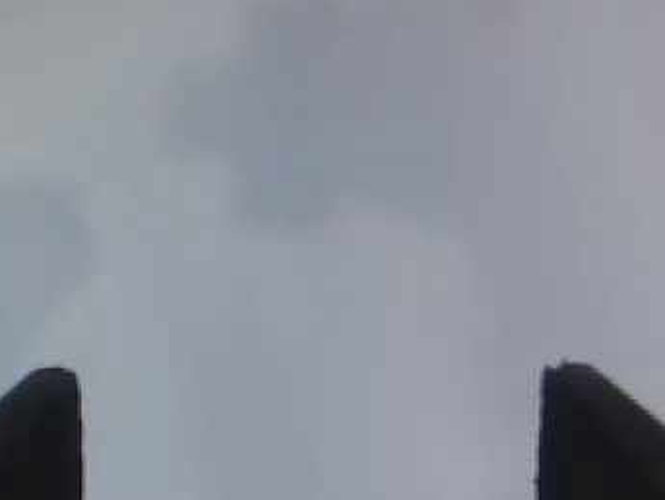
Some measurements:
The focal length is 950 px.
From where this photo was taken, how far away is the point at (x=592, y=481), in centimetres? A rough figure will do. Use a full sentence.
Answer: In camera coordinates, the point at (x=592, y=481) has a depth of 10 cm.
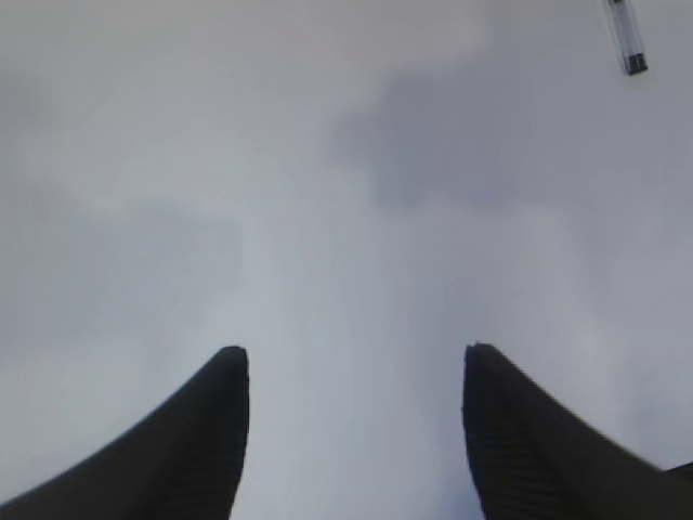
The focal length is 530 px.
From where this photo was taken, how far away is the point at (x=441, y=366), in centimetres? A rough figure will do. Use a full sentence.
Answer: In camera coordinates, the point at (x=441, y=366) has a depth of 27 cm.
